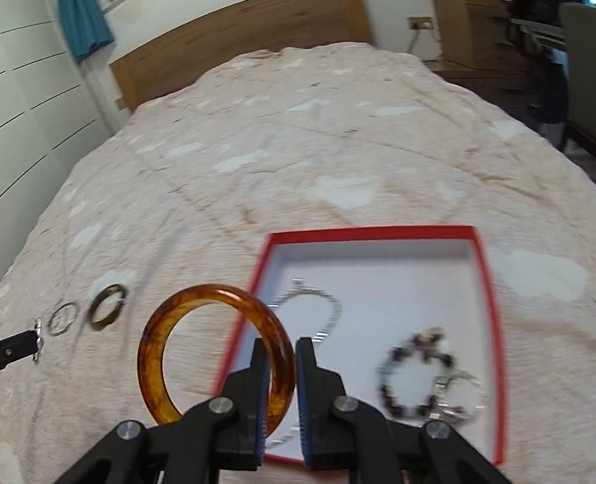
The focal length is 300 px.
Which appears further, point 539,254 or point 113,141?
point 113,141

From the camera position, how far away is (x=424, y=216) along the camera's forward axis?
1.057 feet

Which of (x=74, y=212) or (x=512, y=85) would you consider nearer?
(x=74, y=212)

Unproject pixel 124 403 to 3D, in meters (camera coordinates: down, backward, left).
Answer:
(0.156, -0.229, 0.170)

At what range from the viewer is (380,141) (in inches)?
19.51

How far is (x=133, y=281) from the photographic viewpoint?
0.363 metres

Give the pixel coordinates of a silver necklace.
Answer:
[327,309]

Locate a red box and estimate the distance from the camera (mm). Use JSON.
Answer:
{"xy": [490, 329], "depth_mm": 190}

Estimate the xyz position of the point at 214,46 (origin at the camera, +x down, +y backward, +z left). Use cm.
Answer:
(-114.8, -143.2, 46.1)

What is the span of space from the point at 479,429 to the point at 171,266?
377mm

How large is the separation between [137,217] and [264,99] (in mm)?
626

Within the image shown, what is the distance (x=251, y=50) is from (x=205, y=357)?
1715mm

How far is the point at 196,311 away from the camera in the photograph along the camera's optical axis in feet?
0.977

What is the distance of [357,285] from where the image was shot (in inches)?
10.97

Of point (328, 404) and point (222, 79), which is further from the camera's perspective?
point (222, 79)

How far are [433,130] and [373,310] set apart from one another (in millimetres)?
391

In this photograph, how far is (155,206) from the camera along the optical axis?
1.728 feet

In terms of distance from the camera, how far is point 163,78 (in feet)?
5.015

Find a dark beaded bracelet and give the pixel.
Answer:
(419, 378)

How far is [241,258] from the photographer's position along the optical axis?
1.130 ft

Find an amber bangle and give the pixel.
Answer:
(160, 339)
